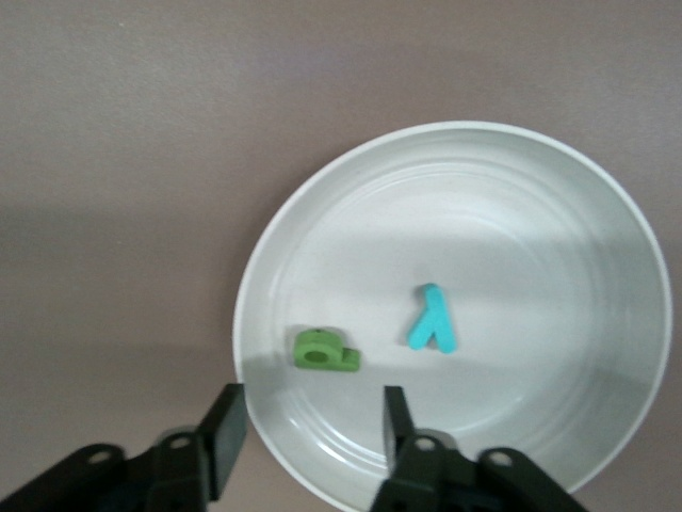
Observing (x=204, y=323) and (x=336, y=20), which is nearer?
(x=336, y=20)

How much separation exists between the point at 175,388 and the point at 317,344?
8.4 cm

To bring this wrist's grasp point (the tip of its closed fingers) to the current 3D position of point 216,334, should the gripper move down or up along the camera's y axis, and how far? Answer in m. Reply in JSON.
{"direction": "up", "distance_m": 0.020}

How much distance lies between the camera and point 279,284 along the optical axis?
7.60 inches

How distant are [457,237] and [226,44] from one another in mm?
138

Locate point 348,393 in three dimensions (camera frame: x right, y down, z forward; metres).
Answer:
(0.003, 0.070, 0.213)

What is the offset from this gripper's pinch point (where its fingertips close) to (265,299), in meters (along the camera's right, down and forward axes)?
(-0.025, -0.040, 0.028)

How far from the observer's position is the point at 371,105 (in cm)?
19.0

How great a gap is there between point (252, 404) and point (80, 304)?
10.3cm

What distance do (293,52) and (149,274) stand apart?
0.127 meters

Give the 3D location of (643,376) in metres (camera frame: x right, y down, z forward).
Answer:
(0.141, 0.056, 0.193)

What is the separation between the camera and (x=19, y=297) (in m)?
0.207

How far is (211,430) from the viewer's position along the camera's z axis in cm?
12.4

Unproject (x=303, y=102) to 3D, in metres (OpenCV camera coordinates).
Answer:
(-0.019, -0.071, 0.190)

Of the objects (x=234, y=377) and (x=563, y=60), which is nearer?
(x=563, y=60)

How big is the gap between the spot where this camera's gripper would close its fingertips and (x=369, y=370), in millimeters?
53

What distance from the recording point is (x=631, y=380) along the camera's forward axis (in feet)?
0.642

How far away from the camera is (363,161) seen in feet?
0.575

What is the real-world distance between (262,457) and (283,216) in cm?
13.9

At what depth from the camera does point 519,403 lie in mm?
216

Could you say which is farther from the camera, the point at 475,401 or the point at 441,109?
the point at 475,401

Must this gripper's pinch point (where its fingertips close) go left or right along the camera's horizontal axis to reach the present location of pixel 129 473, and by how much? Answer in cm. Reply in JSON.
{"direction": "left", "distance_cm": 4.6}

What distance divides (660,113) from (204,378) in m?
0.259

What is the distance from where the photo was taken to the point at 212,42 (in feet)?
0.604

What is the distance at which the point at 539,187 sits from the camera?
0.184m
